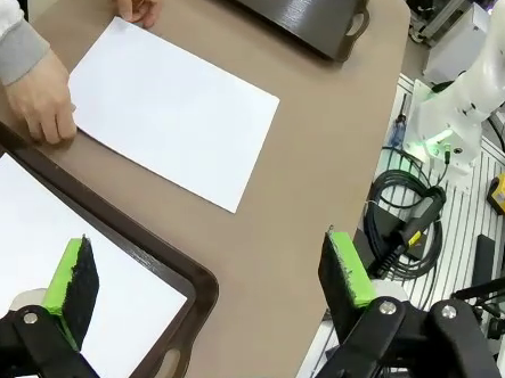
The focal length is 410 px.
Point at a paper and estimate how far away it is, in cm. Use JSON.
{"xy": [159, 105], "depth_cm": 59.9}
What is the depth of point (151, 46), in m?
0.646
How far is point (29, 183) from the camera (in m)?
0.490
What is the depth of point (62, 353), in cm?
8.0
